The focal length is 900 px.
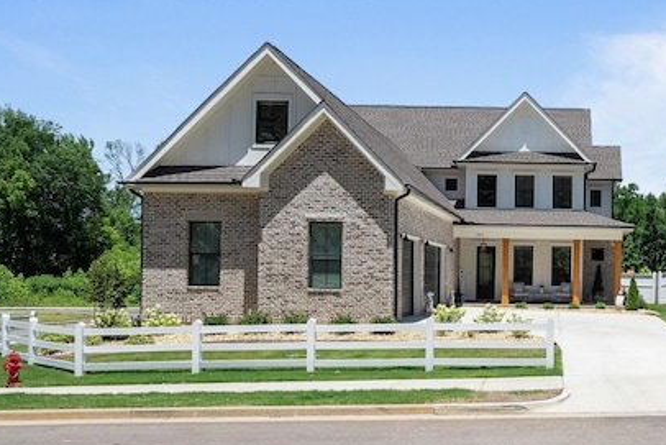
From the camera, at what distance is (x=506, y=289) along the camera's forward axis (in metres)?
36.4

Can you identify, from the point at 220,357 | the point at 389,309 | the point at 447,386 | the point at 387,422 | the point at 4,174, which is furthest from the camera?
the point at 4,174

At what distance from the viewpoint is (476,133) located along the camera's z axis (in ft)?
142

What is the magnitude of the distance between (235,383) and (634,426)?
7367 mm

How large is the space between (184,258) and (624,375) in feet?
45.9

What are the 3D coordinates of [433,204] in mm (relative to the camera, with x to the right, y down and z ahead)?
(3310, -592, 29394)

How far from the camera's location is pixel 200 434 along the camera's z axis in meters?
12.5

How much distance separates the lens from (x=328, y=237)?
2505 centimetres

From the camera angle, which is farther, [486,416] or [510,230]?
[510,230]

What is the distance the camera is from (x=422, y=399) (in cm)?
1425

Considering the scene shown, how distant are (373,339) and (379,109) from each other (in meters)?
24.4

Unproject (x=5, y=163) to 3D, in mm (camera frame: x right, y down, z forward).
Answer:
(-28849, -5223, 80792)

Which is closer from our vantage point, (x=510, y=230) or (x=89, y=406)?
(x=89, y=406)

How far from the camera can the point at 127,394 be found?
51.2 feet

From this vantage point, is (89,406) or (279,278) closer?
(89,406)

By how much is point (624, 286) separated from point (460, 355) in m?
32.0

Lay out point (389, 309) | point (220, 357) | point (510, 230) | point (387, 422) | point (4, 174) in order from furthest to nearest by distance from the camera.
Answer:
point (4, 174) → point (510, 230) → point (389, 309) → point (220, 357) → point (387, 422)

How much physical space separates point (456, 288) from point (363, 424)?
2602cm

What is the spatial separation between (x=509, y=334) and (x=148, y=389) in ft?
33.5

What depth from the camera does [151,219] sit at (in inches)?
1061

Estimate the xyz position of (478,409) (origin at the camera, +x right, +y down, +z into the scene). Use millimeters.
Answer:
(2224, 2862, 13729)

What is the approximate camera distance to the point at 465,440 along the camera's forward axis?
11.4 metres

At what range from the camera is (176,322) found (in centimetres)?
2555
